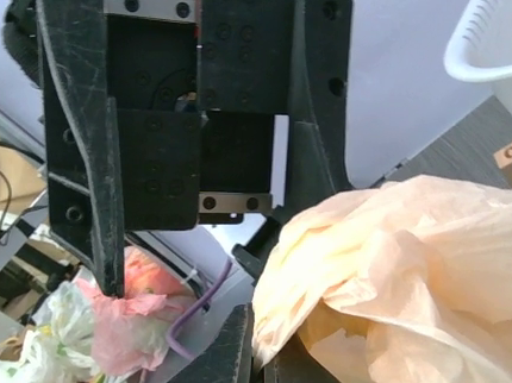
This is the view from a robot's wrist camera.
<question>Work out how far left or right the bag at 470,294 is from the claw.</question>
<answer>right by 55 mm</answer>
